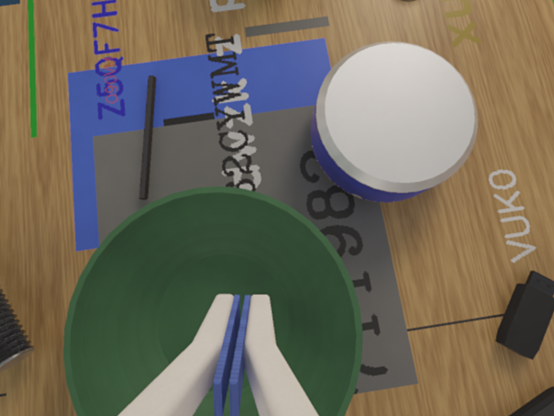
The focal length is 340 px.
> Check if the surface at (242, 151) is closer to camera than the can at (393, 121).
1: Yes
2: No
2
> Please give distance of the can at (393, 121) from the surface at (38, 159).
1: 20.7 cm
2: 39.3 cm
1
> What depth would a depth sensor at the camera report for the plug at (527, 315)?
1: 4.1 cm
2: 18.6 cm
3: 8.7 cm
2
> Can you tell how far the bowl at (178, 285) is from the camera?
1: 19.1 cm
2: 12.8 cm
1
> how far behind the surface at (125, 230), depth-wise, is the surface at (75, 217)?
1: 3.7 cm
2: 6.3 cm
1
> What is the distance between the camera and the surface at (353, 411)?
1: 18.5 cm
2: 37.2 cm
3: 9.2 cm
1
> Estimate the distance from the camera to the surface at (324, 282).
1: 29.8 cm
2: 17.4 cm
2
